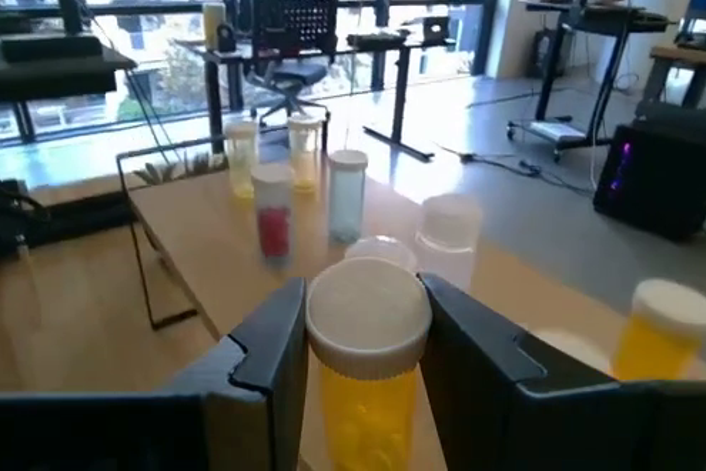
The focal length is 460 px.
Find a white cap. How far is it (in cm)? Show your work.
Position in the image: (370, 309)
Edges: (369, 259), (369, 378)
Span in the image = 378 - 259 = 119 px
Real span ≈ 2.5 cm
Depth = focal length · real span / span in the image = 460 · 2.5 / 119 = 9.7 cm
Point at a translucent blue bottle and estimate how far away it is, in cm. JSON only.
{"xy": [347, 159], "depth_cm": 29.5}
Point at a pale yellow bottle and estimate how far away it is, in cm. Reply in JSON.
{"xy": [673, 321], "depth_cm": 16.6}
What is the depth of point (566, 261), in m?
2.064
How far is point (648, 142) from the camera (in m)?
2.248
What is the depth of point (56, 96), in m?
0.879
